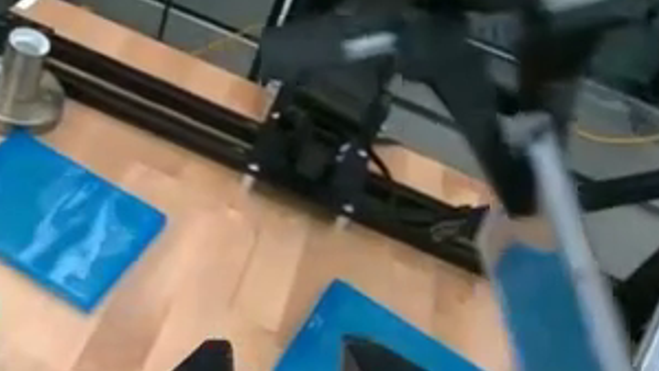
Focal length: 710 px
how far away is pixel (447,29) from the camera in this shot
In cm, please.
28.7 cm
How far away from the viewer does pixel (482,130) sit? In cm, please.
29.8 cm
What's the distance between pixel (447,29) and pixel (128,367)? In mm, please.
376 mm
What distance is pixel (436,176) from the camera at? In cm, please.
91.7 cm
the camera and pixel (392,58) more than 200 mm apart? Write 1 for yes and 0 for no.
1
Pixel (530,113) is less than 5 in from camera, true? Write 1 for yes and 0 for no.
0
